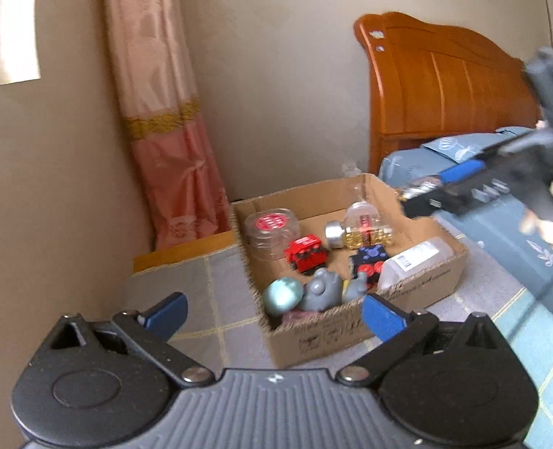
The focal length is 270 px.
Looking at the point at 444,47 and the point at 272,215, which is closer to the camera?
the point at 272,215

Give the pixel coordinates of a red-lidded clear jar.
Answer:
(273, 229)

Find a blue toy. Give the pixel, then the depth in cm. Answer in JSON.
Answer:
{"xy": [369, 263], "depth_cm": 31.5}

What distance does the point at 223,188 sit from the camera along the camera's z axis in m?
0.93

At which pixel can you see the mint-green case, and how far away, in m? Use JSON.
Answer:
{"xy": [282, 296], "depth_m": 0.275}

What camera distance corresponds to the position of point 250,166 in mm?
1119

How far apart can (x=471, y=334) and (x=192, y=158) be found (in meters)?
0.76

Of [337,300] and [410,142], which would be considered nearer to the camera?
[337,300]

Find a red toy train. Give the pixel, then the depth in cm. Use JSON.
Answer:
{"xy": [307, 256], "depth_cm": 33.7}

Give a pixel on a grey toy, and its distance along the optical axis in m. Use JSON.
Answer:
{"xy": [324, 290], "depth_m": 0.275}

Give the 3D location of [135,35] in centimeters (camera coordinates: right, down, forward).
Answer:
(-34.0, -46.3, 46.9)

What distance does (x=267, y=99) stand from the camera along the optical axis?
0.99 metres

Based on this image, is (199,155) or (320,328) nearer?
(320,328)

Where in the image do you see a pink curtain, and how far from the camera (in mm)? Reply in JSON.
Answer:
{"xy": [170, 140], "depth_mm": 654}

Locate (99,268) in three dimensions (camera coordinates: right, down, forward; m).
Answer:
(-0.309, 0.075, 0.394)

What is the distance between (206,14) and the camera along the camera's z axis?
2.479 feet

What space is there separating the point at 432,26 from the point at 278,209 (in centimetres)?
126.6

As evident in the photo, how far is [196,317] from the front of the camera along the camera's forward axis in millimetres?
324

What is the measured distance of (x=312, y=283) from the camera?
28.2 cm

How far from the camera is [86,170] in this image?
40.9 centimetres

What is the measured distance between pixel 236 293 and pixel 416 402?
0.33 m

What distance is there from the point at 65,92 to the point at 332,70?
0.99m

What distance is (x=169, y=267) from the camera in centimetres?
40.6
